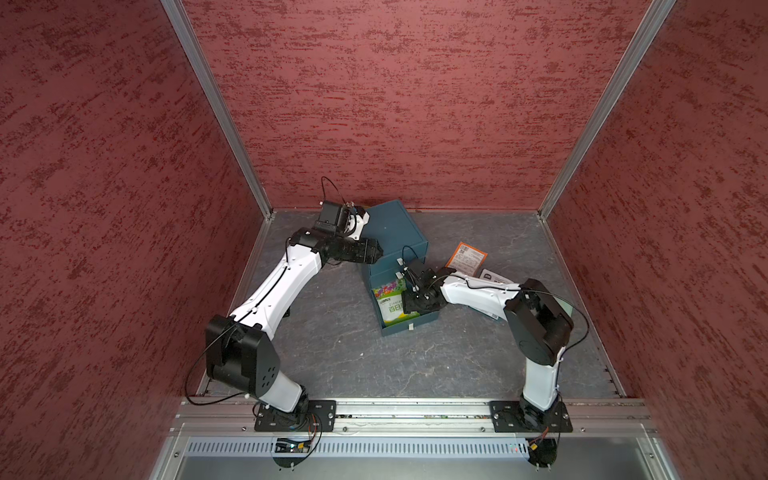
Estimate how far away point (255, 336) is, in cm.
42.0
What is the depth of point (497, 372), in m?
0.832
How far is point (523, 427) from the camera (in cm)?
73.9
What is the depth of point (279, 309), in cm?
47.7
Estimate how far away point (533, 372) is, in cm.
58.7
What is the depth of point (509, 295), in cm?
53.5
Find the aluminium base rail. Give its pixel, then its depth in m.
(358, 418), 0.767 m
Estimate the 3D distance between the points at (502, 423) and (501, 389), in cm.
8.6
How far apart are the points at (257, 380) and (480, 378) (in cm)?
62.3
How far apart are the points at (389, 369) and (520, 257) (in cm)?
63.3
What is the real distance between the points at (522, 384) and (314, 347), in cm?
60.8
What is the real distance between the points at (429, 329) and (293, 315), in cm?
44.0
